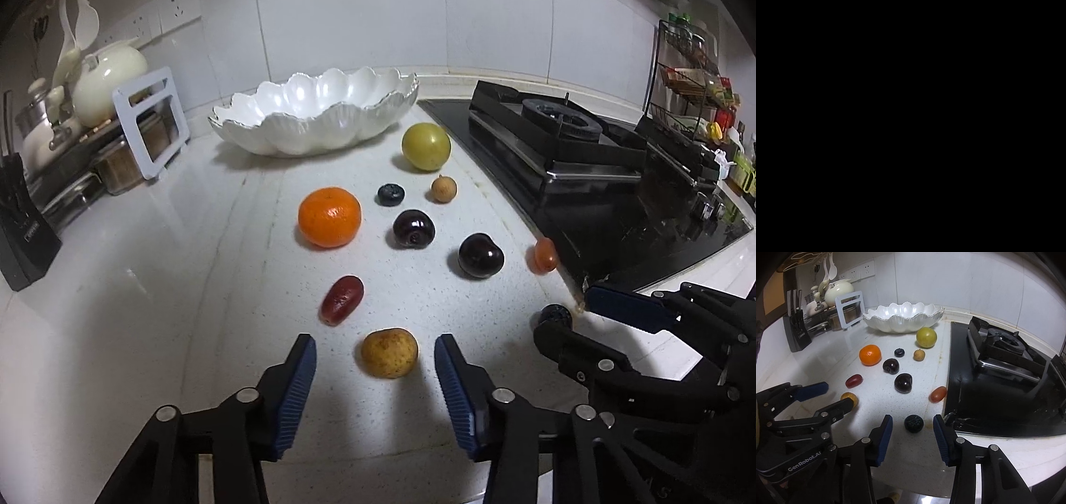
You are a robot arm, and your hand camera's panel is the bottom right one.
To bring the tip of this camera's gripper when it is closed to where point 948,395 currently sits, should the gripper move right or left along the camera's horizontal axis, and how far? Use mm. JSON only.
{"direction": "right", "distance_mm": 49}

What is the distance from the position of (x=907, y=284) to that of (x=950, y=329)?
30.7 cm

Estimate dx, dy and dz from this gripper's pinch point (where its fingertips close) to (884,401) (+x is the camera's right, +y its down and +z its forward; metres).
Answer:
(-0.042, -0.012, 0.039)

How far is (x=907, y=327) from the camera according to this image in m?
0.293

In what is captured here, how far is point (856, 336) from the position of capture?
0.358m

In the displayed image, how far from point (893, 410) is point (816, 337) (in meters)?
0.681

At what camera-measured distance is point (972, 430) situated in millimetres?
124

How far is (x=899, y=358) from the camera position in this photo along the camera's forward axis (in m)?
0.245

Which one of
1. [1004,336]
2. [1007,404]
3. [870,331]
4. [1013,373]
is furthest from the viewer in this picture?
[870,331]

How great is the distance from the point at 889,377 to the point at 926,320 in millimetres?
198

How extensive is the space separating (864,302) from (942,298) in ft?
1.339

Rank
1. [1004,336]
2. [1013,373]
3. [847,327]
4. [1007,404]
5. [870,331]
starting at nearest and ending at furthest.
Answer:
1. [1007,404]
2. [1013,373]
3. [1004,336]
4. [870,331]
5. [847,327]

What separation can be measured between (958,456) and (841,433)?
14.6 centimetres

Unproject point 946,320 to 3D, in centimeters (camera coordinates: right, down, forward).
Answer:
(14.3, -27.8, 44.5)

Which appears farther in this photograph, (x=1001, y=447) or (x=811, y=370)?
(x=811, y=370)

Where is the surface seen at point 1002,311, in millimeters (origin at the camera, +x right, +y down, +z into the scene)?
(399, -326, 343)

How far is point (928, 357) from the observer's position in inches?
9.55

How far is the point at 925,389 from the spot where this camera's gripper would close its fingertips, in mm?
63

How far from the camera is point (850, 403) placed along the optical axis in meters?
0.131

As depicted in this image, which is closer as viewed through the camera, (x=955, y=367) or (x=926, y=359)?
(x=955, y=367)

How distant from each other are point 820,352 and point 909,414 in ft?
1.278

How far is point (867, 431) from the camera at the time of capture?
13.6cm

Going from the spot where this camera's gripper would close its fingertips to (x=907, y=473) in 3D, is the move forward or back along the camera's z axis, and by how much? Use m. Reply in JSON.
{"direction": "back", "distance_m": 0.028}

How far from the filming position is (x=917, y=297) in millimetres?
433

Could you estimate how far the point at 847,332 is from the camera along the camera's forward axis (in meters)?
0.417

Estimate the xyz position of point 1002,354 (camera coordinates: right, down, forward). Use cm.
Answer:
(17.5, -6.0, 17.9)

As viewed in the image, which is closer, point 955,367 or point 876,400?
point 876,400
